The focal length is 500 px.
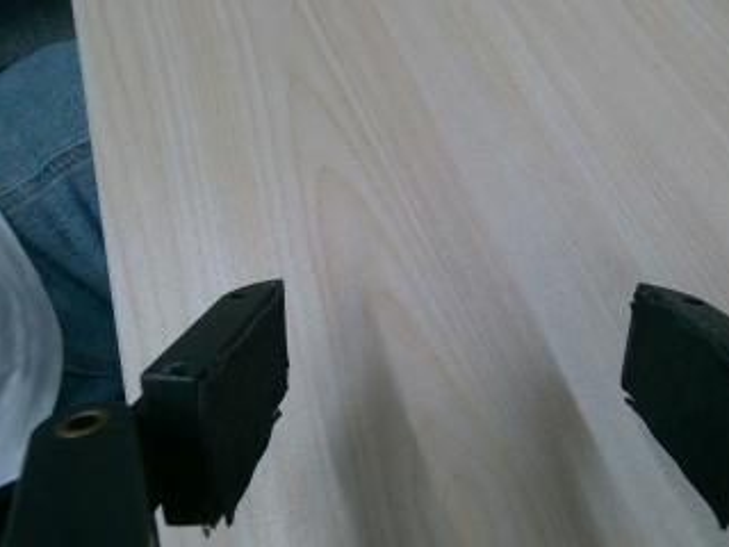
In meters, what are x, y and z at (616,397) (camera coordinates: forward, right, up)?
(0.115, 0.061, -0.030)

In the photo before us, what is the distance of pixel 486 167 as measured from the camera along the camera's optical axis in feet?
0.48

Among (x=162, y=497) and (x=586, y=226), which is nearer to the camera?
(x=162, y=497)

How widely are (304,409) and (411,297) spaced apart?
1.55 inches

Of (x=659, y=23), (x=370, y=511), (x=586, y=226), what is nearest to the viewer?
(x=370, y=511)

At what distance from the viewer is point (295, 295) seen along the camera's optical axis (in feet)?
0.45

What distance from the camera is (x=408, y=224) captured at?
14.1cm

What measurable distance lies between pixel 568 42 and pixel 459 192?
0.07m

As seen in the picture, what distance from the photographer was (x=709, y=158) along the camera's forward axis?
13.8 centimetres

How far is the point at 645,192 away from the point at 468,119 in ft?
0.19

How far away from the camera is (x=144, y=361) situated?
0.13 metres

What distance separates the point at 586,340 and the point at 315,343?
69mm

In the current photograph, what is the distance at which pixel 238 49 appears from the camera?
0.577ft

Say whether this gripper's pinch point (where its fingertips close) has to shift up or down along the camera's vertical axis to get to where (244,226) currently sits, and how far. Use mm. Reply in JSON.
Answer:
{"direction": "up", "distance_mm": 20}

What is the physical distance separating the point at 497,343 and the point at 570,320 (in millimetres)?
20

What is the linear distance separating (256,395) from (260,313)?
1.3 cm

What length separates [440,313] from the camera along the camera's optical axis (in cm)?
12.9

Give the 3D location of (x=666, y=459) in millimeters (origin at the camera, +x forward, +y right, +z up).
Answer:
(108, 70, -43)

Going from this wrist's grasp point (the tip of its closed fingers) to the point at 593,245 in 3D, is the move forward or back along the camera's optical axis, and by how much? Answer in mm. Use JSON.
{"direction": "forward", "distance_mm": 21}

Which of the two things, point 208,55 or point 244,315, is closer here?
point 244,315

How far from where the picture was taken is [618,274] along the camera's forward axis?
127 millimetres

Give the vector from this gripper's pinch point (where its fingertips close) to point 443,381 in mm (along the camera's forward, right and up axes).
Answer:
(11, 1, -20)

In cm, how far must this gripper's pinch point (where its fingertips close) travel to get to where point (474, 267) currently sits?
2.6

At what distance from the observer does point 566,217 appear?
0.14 m

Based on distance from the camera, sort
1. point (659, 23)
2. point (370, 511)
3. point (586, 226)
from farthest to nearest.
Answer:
point (659, 23), point (586, 226), point (370, 511)

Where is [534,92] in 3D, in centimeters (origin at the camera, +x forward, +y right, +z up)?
(15.5, 5.5, 5.8)
